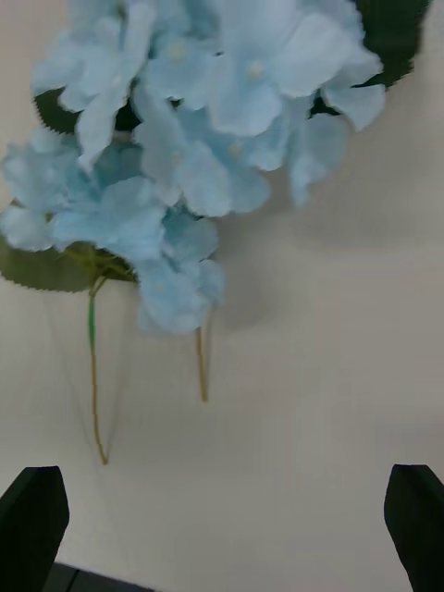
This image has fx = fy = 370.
camera depth of the spot at pixel (x=120, y=399) (cm) ... 33.6
distance from camera to the spot at pixel (x=300, y=148) (cm) ... 17.3
true distance the spot at pixel (x=176, y=154) to the spot at pixel (x=173, y=574) (cm) ... 42.8
which nearer the spot at pixel (x=173, y=574) or the spot at pixel (x=145, y=290) ... spot at pixel (x=145, y=290)
range to the spot at pixel (x=417, y=311) (cm) ... 22.3
